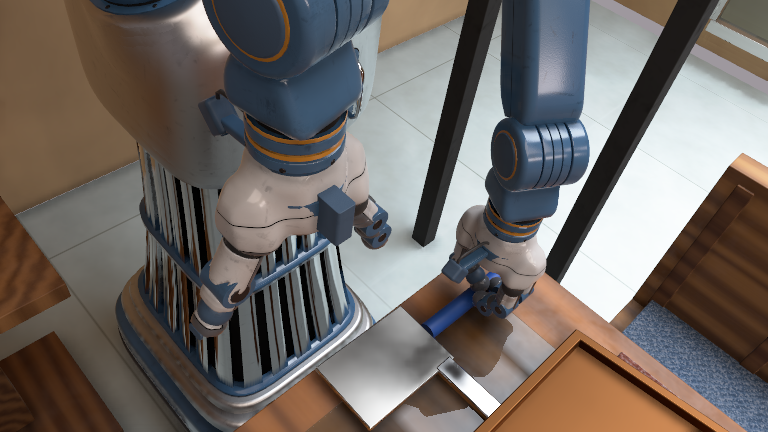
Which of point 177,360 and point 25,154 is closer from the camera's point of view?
point 177,360

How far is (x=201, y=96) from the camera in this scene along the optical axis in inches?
28.44

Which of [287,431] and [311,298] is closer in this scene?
[287,431]

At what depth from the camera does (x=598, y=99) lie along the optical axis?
246.0 cm

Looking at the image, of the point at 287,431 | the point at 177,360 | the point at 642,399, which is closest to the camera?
the point at 287,431

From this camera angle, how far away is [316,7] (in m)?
0.266

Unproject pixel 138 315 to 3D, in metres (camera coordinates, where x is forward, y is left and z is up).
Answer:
(1.372, 0.541, -0.219)

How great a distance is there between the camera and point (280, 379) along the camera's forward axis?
127.3 cm

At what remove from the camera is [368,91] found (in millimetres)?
944

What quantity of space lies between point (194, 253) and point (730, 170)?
2.831 feet

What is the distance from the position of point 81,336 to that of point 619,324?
1.235m

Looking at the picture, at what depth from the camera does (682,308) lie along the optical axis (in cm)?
113.9

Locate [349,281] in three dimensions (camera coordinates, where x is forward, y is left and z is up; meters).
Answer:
(1.727, 0.096, -0.182)

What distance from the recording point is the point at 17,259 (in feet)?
3.169

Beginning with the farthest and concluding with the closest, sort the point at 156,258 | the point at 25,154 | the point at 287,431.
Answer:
the point at 25,154, the point at 156,258, the point at 287,431

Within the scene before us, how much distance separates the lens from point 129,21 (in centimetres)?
68.2

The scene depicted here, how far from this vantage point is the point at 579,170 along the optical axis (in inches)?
22.37

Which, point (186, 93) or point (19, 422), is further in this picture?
point (19, 422)

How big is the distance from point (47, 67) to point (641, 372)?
4.934 ft

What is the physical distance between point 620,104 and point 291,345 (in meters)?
1.765

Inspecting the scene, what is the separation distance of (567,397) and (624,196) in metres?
1.569

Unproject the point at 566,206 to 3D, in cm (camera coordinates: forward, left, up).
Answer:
(203.2, -59.5, 3.1)

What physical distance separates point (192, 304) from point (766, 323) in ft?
3.311
